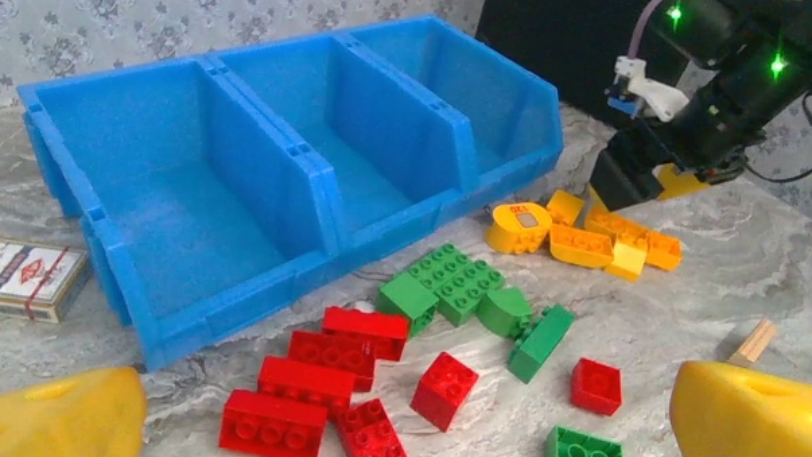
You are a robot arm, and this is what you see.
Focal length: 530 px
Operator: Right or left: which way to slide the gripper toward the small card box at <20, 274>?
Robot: My answer: left.
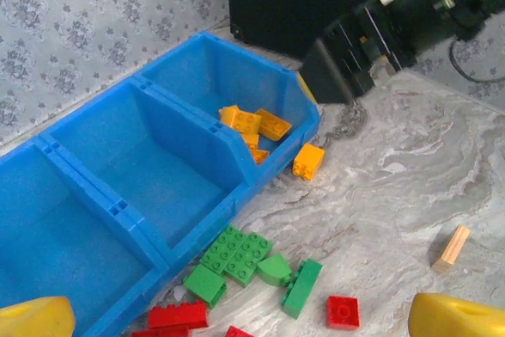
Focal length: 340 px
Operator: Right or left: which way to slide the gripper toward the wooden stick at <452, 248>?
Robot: My answer: right.
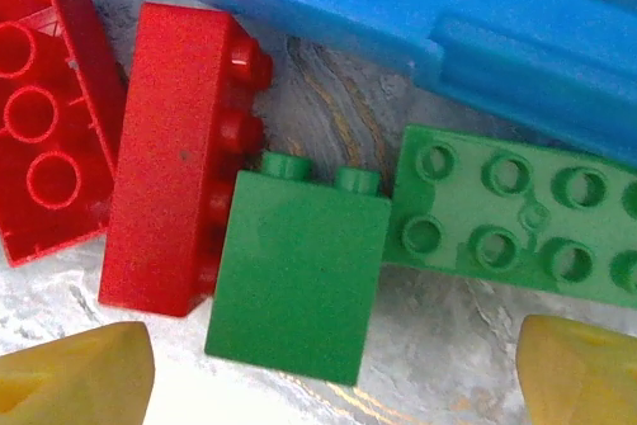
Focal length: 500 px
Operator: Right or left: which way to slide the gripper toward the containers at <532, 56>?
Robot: My answer: right.
